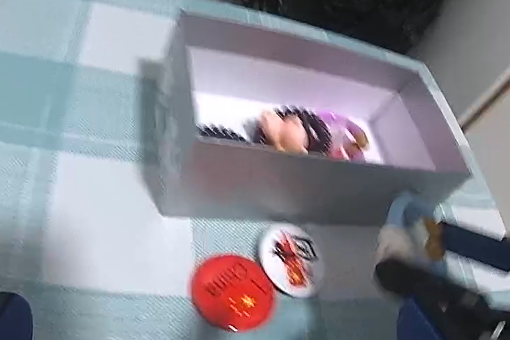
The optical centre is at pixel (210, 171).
[request] What is the position of the red disc in m, measured from the camera along the axes x right, y down, z forward?
[reply] [0.009, 0.052, 0.202]
[request] Estimate where the white badge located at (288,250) is relative to the camera in 3D, returning x, y, z in m with axes x right, y down, z forward.
[reply] [0.041, 0.038, 0.225]
